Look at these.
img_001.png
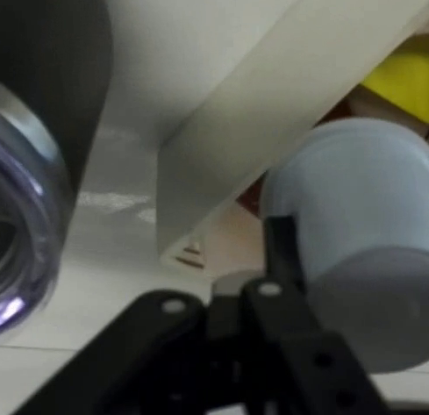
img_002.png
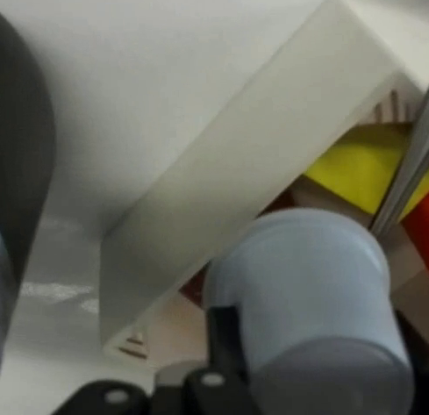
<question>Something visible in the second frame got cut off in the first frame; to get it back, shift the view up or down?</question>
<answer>up</answer>
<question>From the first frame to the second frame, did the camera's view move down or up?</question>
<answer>up</answer>
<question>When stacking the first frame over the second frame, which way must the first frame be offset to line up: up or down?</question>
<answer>down</answer>
